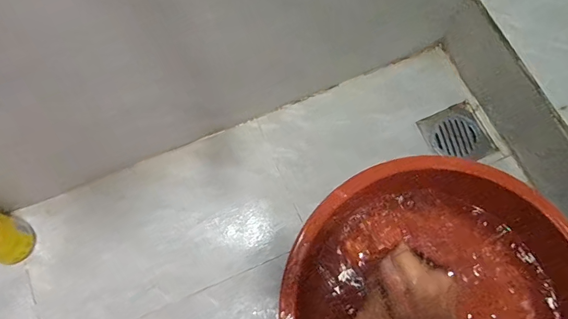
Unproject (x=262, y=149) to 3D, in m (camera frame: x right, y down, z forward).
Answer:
(-0.034, -0.015, 0.664)

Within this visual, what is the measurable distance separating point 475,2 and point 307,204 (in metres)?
0.393

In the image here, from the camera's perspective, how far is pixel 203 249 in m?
0.610

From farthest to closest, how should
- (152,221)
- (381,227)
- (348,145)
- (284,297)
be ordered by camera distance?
(348,145), (152,221), (381,227), (284,297)

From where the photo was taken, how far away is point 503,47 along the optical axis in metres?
0.589

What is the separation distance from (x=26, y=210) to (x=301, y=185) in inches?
16.47

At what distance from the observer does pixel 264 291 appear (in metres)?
0.586

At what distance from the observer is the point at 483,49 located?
636 millimetres

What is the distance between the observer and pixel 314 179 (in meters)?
0.662

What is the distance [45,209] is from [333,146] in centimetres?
45.8

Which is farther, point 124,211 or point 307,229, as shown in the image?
point 124,211

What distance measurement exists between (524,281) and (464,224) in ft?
0.348

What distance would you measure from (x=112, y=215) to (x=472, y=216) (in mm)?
525

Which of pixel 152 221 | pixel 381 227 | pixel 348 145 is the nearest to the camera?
pixel 381 227

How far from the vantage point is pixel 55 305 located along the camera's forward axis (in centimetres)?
58.8

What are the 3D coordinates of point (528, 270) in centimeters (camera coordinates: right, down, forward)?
(32.6, 14.8, 52.5)

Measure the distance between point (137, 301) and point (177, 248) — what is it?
9.2 cm

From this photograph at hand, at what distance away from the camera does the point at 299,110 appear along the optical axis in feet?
2.299

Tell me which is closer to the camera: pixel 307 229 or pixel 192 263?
pixel 307 229

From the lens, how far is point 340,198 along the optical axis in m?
0.516

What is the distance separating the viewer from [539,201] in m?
0.502

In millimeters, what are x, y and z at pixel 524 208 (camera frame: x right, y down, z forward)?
(308, 63, 506)

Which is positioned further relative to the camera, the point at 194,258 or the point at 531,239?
the point at 194,258
